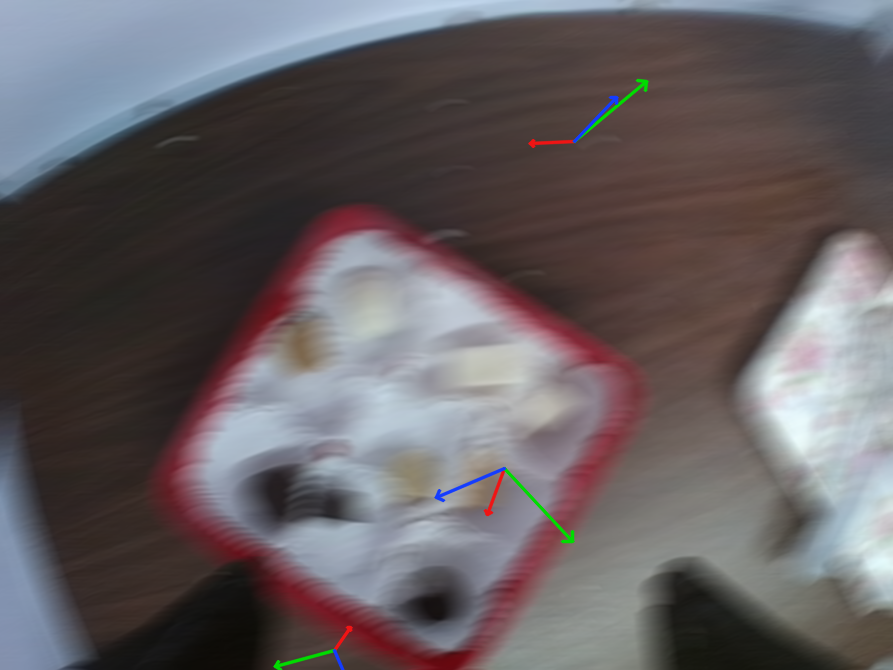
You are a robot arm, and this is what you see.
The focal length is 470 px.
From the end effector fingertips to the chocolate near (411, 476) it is 0.156 m.
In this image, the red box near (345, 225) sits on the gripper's left.
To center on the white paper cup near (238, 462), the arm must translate left.
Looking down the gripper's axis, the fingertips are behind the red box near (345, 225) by 0.169 m.
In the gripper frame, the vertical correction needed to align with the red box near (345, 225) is 0.050 m up.
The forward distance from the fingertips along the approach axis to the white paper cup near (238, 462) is 0.124 m.
